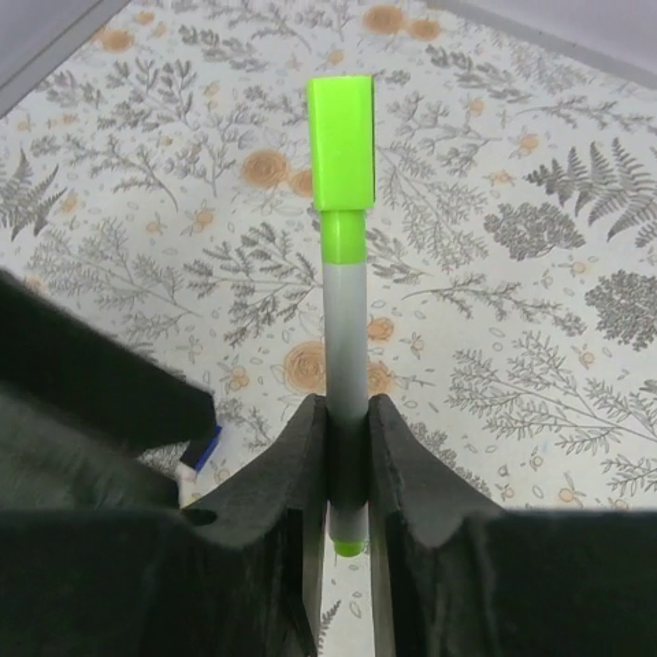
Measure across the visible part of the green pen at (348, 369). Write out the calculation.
Actual size ≈ 10.1 cm
Opposite edges: (339, 77), (355, 554)
Size in the image = √((355 − 339)² + (554 − 77)²) = 477 px
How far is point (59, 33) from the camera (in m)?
0.603
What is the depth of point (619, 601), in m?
0.031
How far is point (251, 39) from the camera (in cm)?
55.5
